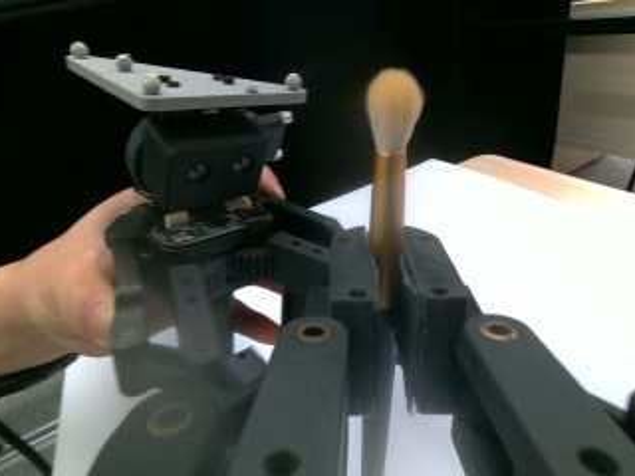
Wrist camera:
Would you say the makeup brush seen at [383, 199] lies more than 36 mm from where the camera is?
Yep.
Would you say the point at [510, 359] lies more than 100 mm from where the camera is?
Nope.
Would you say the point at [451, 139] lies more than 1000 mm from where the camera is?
Yep.
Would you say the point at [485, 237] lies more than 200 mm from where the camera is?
Yep.
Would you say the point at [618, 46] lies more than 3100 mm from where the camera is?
Nope.
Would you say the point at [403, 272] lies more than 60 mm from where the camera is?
Yep.
